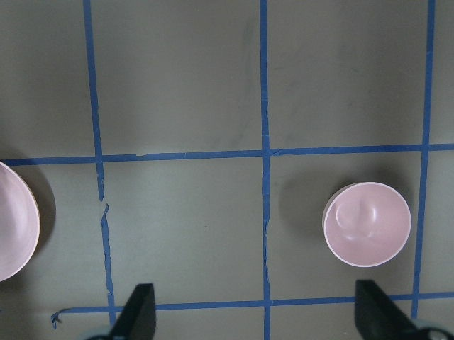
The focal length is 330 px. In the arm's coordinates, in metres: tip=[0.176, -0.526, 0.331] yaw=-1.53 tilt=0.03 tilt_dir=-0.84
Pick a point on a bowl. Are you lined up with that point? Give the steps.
Bowl: pixel (366, 215)
Spot straight below the gripper: (233, 191)
Offset right in the image ≈ 0.198 m
Offset up in the image ≈ -0.041 m
Image right, in the arm's axes = (cos(yaw), sin(yaw)) = (cos(-1.53), sin(-1.53)) = (0.041, -0.999)
Image up, in the arm's axes = (-sin(yaw), cos(yaw)) = (0.999, 0.041)
Move = offset right · image right + offset up · image up = 0.198 · (0.041, -0.999) + (-0.041) · (0.999, 0.041) = (-0.033, -0.199) m
Target = tip + move = (0.176, -0.526) + (-0.033, -0.199) = (0.143, -0.725) m
Length of the move = √((-0.033)² + (-0.199)²) = 0.202 m
Lined up (within 0.02 m)? 0.202 ≥ 0.02, so no
